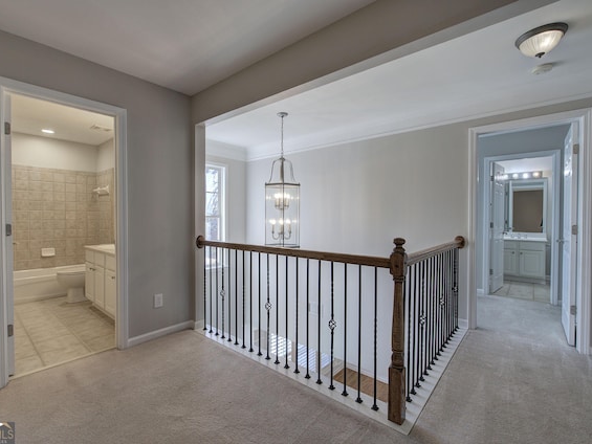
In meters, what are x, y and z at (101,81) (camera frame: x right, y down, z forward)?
(-1.65, -1.19, 2.43)

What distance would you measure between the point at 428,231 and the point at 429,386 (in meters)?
1.92

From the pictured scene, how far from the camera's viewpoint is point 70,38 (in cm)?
205

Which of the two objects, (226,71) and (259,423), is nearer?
(259,423)

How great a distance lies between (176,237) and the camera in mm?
2989

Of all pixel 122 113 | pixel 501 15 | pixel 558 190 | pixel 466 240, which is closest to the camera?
pixel 501 15

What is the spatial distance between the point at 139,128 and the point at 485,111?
3.43 metres

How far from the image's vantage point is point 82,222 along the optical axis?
4.97 metres

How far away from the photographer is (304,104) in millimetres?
3284

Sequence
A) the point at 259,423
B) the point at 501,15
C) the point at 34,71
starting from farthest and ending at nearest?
the point at 34,71, the point at 259,423, the point at 501,15

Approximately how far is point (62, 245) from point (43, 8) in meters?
4.15

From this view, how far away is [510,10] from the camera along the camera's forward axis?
1394mm

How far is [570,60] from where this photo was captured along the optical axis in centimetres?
241

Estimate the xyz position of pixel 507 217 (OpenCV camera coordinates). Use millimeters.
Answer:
(4478, -103, 6497)

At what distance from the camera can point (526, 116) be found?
292 cm

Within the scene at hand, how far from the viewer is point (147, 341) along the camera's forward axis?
8.98 feet

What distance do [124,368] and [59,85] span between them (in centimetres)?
224

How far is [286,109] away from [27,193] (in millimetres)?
4239

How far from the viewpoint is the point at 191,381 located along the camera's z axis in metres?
2.08

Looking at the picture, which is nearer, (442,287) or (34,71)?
(34,71)

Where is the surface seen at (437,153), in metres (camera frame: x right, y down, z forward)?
(1.62, -0.79, 3.48)

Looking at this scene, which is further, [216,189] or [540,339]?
[216,189]

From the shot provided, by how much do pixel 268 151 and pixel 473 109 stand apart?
2986mm
